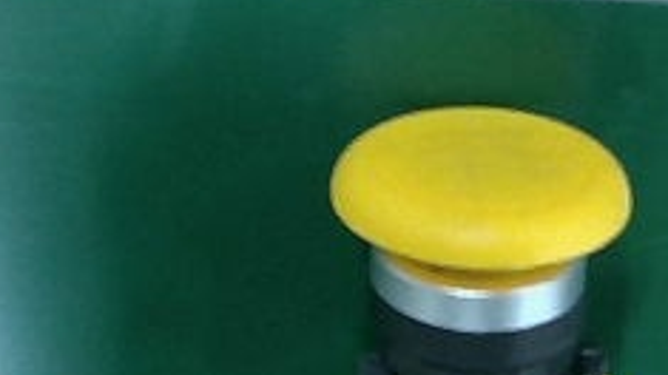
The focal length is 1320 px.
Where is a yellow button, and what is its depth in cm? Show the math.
Position in the image: (473, 188)
Edge pixels: (331, 188), (629, 188)
Apparent span = 629 − 331 = 298 px
True span ≈ 4.2 cm
Distance = focal length × true span / apparent span = 1320 × 4.2 / 298 = 18.6 cm
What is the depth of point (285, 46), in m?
0.189
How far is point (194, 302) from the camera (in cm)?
19.9
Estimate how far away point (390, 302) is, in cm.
18.5
